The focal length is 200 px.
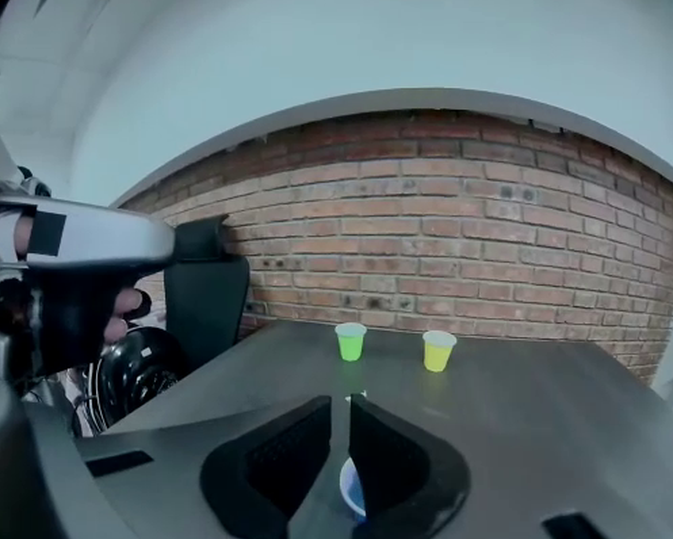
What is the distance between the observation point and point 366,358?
45.4 centimetres

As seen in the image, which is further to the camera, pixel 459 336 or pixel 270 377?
pixel 459 336

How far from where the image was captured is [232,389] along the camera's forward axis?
1.104ft

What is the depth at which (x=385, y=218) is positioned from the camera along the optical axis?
22.38 inches

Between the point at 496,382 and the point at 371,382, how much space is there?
0.267 m

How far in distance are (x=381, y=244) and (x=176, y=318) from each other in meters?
0.811

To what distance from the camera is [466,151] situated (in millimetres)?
477

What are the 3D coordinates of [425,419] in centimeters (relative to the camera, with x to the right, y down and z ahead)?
(14.6, 23.8, 26.2)

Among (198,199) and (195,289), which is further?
(198,199)

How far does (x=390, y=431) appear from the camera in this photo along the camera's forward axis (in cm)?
6.3

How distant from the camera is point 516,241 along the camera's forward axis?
463mm

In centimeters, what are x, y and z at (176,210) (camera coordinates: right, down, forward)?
(-76.3, -30.2, 83.2)

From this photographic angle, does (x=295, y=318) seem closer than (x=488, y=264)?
No

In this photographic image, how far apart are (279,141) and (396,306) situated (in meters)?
0.660

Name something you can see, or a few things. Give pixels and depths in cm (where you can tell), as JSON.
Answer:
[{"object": "cup", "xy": [350, 489]}, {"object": "black chair", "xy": [207, 299], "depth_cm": 62.9}]

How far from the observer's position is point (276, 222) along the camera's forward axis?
675 mm

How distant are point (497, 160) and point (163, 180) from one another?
139.3cm

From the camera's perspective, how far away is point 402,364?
0.417m
